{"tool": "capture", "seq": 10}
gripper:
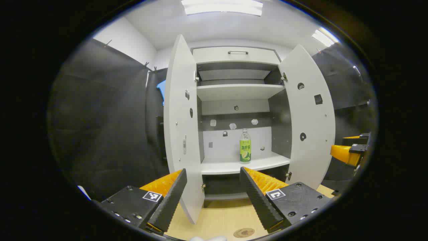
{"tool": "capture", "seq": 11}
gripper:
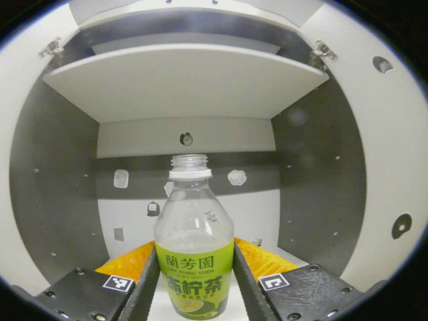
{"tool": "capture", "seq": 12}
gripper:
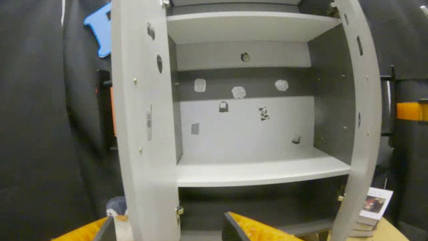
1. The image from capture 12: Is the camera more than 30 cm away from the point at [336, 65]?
Yes
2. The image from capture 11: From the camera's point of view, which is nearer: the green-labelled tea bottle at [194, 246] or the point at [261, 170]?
The green-labelled tea bottle at [194, 246] is the nearer one.
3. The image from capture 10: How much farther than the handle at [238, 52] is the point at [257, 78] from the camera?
Depth difference is 23.3 cm.
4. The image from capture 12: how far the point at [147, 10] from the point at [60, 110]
That's roughly 80.6 cm.
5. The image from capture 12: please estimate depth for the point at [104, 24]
Around 86.5 cm.
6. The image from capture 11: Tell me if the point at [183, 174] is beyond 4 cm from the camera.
Yes
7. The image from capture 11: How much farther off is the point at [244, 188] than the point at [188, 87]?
13.2 cm.
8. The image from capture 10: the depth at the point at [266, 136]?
The point at [266, 136] sits about 68.1 cm away.
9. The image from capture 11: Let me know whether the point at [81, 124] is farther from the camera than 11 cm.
Yes
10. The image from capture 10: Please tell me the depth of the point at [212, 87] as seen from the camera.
Close to 47.7 cm.
